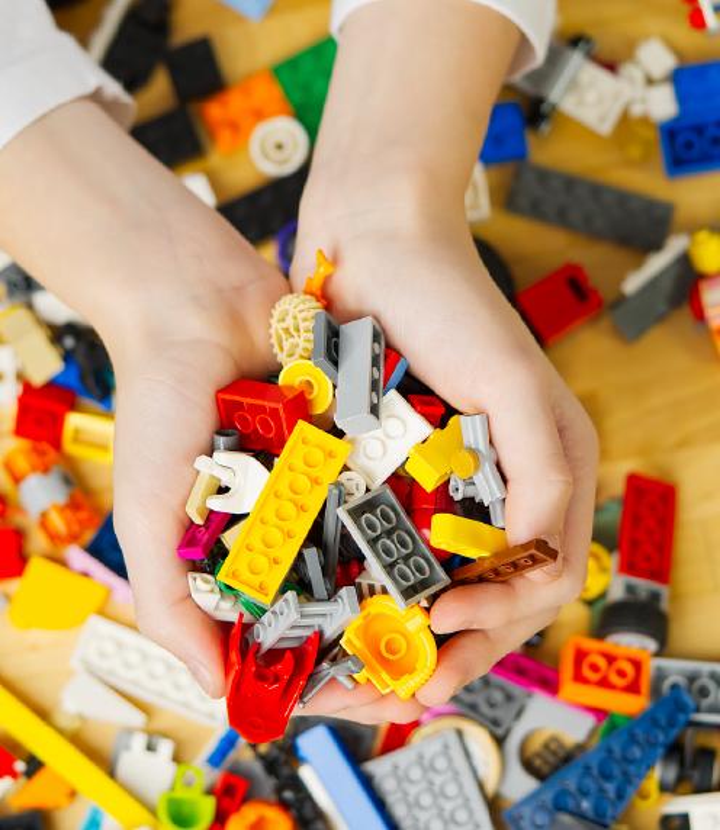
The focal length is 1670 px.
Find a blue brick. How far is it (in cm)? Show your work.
Location: (341, 779)
Endpoints: (308, 730), (378, 829)
Size in pixels = sqrt((378 - 308)^2 + (829 - 730)^2) = 121 px
Actual size ≈ 3.4 cm
Depth = focal length * actual size / size in pixels = 1670 * 3.4 / 121 = 46.9 cm
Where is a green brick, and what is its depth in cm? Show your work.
Location: (308, 81)
Endpoints: (311, 140), (315, 44)
Size in pixels = sqrt((315 - 311)^2 + (140 - 44)^2) = 96 px
Actual size ≈ 3.0 cm
Depth = focal length * actual size / size in pixels = 1670 * 3.0 / 96 = 52.2 cm
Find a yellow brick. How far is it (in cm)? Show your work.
Location: (283, 512)
Endpoints: (243, 592), (325, 433)
Size in pixels = sqrt((325 - 243)^2 + (592 - 433)^2) = 179 px
Actual size ≈ 4.2 cm
Depth = focal length * actual size / size in pixels = 1670 * 4.2 / 179 = 39.2 cm
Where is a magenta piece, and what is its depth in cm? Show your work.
Location: (536, 678)
Endpoints: (498, 660), (606, 717)
Size in pixels = sqrt((606 - 498)^2 + (717 - 660)^2) = 122 px
Actual size ≈ 3.5 cm
Depth = focal length * actual size / size in pixels = 1670 * 3.5 / 122 = 47.9 cm
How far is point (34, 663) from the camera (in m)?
0.491
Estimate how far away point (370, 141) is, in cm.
44.7
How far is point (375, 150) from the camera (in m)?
0.446
